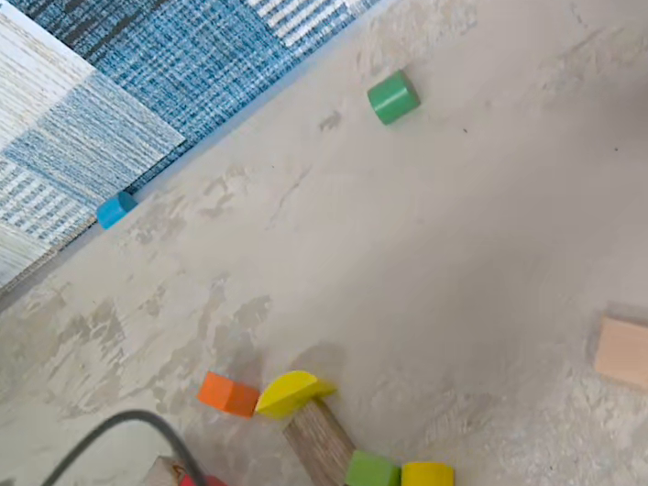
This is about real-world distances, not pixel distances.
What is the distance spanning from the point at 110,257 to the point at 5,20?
0.716 feet

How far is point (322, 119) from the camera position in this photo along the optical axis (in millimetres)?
537

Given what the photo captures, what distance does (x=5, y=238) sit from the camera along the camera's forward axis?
702mm

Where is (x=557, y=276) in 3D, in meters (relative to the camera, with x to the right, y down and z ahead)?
(0.146, 0.019, 0.369)

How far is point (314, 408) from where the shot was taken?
1.379 ft

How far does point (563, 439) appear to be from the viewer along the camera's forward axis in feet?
1.107

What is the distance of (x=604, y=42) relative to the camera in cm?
40.5

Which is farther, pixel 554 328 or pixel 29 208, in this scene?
pixel 29 208

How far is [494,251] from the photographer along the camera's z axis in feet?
1.310

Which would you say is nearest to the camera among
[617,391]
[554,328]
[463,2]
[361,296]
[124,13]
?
[617,391]

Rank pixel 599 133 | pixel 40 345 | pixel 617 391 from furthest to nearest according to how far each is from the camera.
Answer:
pixel 40 345 → pixel 599 133 → pixel 617 391

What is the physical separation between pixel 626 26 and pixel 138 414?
1.458 feet

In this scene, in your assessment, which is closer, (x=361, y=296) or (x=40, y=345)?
(x=361, y=296)

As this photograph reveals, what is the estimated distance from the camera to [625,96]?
383 millimetres

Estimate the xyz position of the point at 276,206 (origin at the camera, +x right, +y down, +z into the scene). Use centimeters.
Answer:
(-3.7, -3.0, 53.2)

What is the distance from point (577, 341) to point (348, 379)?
0.157m

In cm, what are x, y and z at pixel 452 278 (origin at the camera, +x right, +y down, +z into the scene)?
(8.9, 2.2, 41.0)

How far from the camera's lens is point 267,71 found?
0.618 meters

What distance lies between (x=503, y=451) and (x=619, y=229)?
0.141 meters

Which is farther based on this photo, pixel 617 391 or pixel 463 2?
pixel 463 2

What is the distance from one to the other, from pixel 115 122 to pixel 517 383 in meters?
0.451

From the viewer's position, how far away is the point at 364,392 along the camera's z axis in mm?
419

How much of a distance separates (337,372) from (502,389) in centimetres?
12.0
